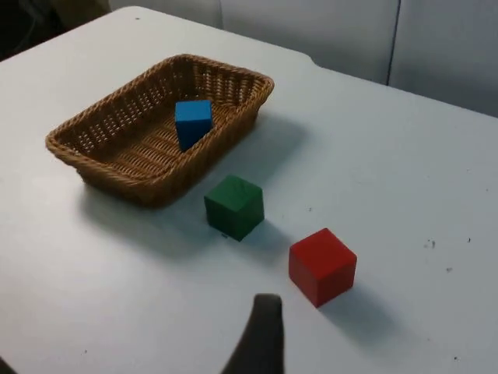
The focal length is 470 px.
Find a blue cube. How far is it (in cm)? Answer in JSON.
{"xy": [192, 114], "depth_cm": 64.1}
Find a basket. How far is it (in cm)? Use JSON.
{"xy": [120, 143], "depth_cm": 69.0}
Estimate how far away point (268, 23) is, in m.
0.969
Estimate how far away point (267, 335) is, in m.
0.094
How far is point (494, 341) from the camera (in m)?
0.449
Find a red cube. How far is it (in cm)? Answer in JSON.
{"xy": [322, 264], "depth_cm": 46.0}
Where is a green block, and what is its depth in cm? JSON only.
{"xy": [234, 202], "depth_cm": 53.0}
